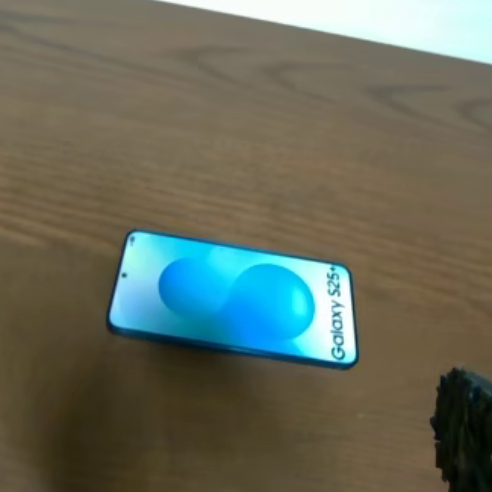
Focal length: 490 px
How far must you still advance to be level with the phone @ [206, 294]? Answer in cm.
Roughly 19.2 centimeters ahead of the tips.
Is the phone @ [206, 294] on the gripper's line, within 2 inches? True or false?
false
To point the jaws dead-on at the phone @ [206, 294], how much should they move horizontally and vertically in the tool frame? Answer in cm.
It's 0.3 centimeters right and 10.9 centimeters down in the gripper's frame.
